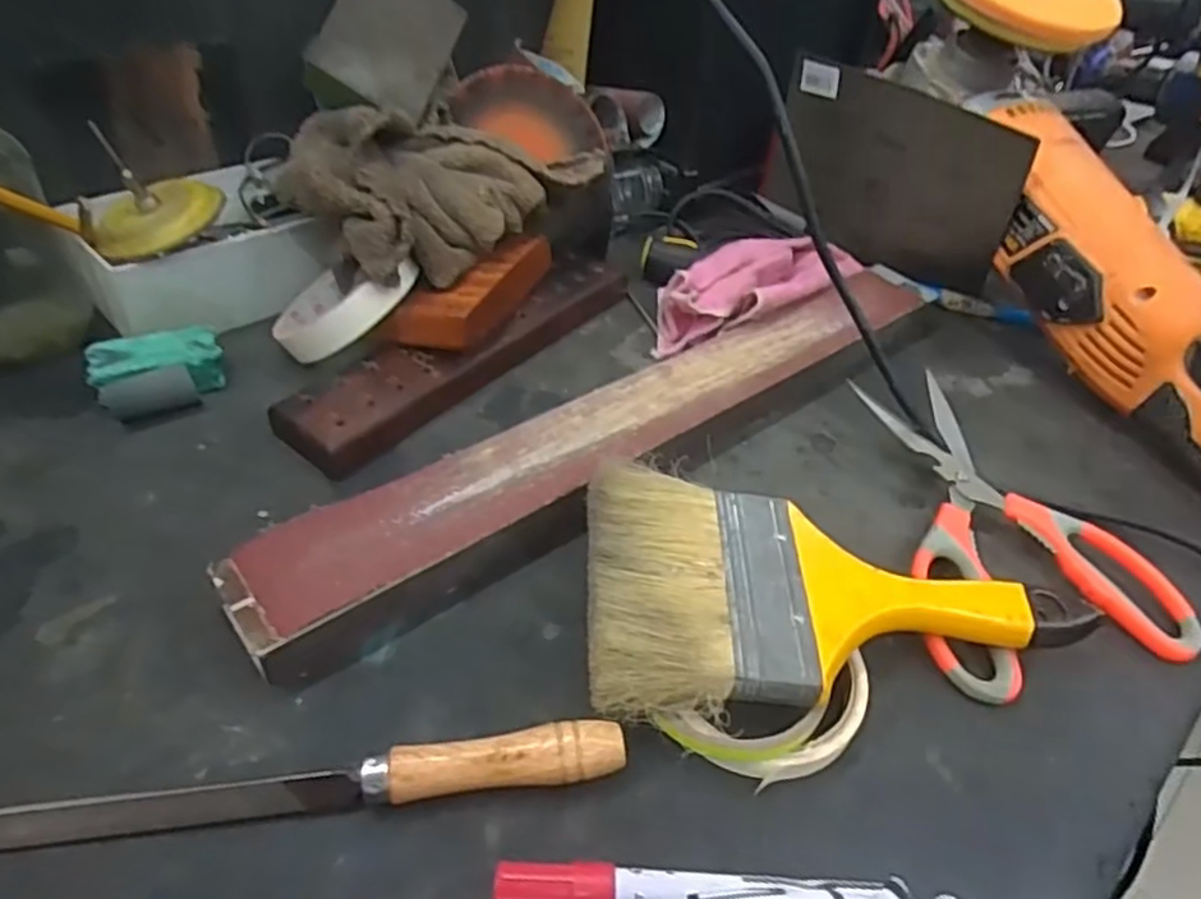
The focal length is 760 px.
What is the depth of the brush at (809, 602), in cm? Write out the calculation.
Opposite edges: (587, 594), (1027, 594)
True size parallel to the image plane ≈ 18.5 cm
Size in the image = 1027 - 587 = 440 px
Depth = focal length * true size / size in the image = 760 * 18.5 / 440 = 32.0 cm
